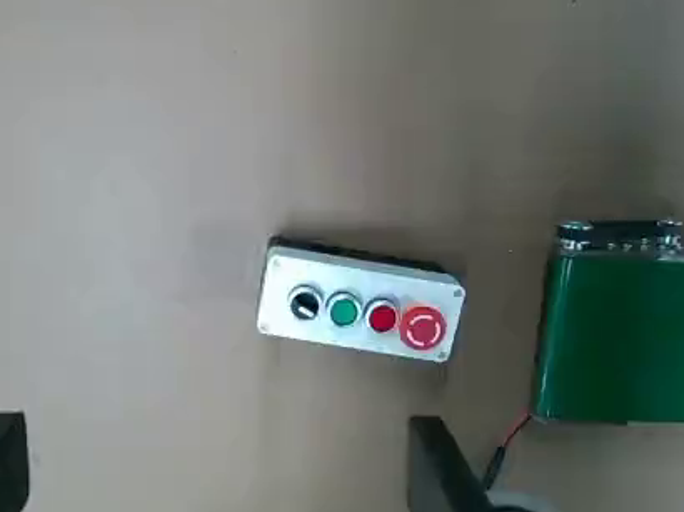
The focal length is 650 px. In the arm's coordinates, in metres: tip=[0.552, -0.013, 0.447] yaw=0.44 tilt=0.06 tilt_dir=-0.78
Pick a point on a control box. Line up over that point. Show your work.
Control box: at (362, 312)
Where the gripper would land: (245, 181)
Gap right in the image ≈ 0.100 m
Gap up in the image ≈ -0.105 m
Image right, in the arm's axes = (cos(yaw), sin(yaw)) = (cos(0.44), sin(0.44)) = (0.905, 0.426)
Image up, in the arm's axes = (-sin(yaw), cos(yaw)) = (-0.426, 0.905)
Move = gap right * image right + gap up * image up = 0.100 * (0.905, 0.426) + (-0.105) * (-0.426, 0.905) = (0.135, -0.052) m
Goal = tip + move = (0.552, -0.013) + (0.135, -0.052) = (0.687, -0.065) m
Length of the move = sqrt(0.135^2 + (-0.052)^2) = 0.145 m
Lined up before the move (within 0.02 m)? 0.145 >= 0.02, so no
